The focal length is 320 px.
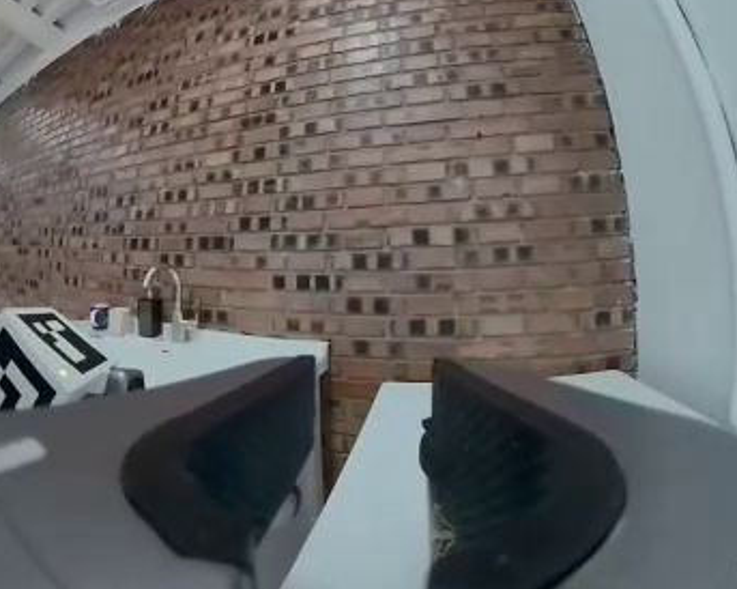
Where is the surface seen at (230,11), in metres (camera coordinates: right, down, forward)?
(-0.611, -1.156, 0.979)

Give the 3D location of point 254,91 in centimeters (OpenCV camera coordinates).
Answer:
(-41.6, -69.8, 96.4)

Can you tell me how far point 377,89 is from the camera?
33.59 inches

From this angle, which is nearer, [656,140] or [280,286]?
[656,140]

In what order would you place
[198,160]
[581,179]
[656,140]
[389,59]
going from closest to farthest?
1. [656,140]
2. [581,179]
3. [389,59]
4. [198,160]

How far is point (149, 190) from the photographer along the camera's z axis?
3.671ft

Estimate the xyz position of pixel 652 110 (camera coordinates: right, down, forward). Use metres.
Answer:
(0.641, -0.363, 0.504)

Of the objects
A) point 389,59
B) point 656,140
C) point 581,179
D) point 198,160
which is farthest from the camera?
point 198,160

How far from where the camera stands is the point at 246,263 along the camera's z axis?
101.0 centimetres

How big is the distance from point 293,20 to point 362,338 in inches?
45.12

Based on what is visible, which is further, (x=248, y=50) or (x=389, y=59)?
(x=248, y=50)

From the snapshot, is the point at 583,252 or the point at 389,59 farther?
the point at 389,59

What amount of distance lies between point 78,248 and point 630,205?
2.168m

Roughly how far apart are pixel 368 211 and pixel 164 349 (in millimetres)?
749

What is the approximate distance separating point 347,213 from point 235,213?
0.394 metres

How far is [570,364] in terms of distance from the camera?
798 millimetres

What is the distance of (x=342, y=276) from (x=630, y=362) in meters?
0.824

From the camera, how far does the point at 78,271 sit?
1.280 meters

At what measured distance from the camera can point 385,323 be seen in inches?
35.77

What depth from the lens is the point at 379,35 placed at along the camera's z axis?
0.834m

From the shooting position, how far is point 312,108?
2.993 feet

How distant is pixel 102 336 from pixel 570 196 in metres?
1.560

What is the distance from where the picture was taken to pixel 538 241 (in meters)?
0.787
